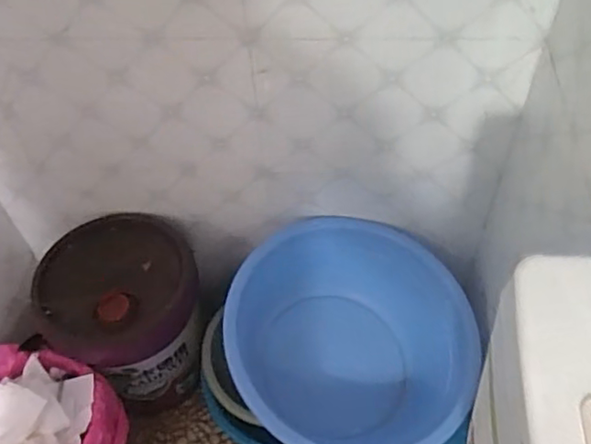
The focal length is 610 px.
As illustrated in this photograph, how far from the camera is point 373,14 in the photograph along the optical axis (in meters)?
0.886

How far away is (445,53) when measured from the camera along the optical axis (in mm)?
918

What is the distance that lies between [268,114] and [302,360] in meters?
0.509

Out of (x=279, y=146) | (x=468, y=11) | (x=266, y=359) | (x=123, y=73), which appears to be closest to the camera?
(x=468, y=11)

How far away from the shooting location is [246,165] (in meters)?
1.158

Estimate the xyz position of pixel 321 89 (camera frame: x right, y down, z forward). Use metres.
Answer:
(0.042, -0.217, 0.989)

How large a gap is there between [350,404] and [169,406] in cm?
41.2

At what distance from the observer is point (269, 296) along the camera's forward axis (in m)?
1.211

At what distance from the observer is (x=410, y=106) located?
3.301 feet

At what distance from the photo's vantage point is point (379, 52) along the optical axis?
3.055 feet

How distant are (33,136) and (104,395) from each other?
19.61 inches

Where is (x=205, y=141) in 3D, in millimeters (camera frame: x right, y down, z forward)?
(-165, -148, 1118)

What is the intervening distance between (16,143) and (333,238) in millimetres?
635

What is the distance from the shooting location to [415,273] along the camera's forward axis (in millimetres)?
1230

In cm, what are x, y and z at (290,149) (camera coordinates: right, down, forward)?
(-0.8, -13.3, 111.3)

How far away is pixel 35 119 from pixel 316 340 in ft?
2.251

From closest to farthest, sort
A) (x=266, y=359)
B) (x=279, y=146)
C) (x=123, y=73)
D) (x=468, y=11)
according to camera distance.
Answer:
1. (x=468, y=11)
2. (x=123, y=73)
3. (x=279, y=146)
4. (x=266, y=359)

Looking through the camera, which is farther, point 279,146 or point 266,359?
point 266,359

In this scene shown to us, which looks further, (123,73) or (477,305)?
(477,305)

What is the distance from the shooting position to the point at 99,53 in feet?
3.185

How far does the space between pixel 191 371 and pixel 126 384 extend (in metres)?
0.158

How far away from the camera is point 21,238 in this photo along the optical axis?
1.372 m

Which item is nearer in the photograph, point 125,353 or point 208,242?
point 125,353
